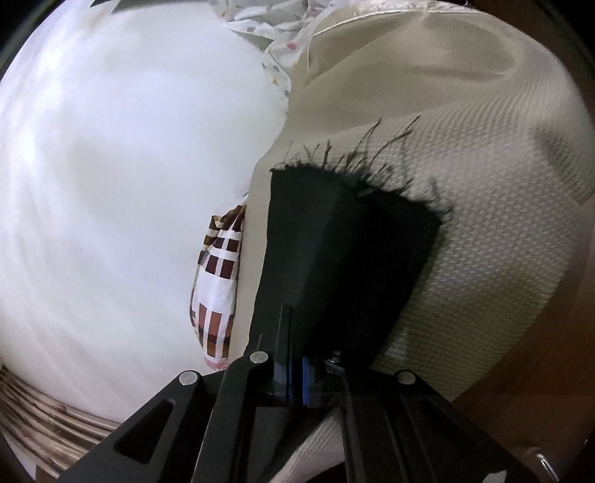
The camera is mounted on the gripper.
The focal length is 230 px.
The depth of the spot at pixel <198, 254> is 722 millimeters.
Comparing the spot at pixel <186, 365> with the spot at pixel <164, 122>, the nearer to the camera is the spot at pixel <164, 122>.
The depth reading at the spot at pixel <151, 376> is 822 millimeters.
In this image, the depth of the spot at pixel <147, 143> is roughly 552 millimeters.
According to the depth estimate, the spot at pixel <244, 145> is 651 millimeters from the camera.
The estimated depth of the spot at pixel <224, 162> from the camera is 651 millimeters.
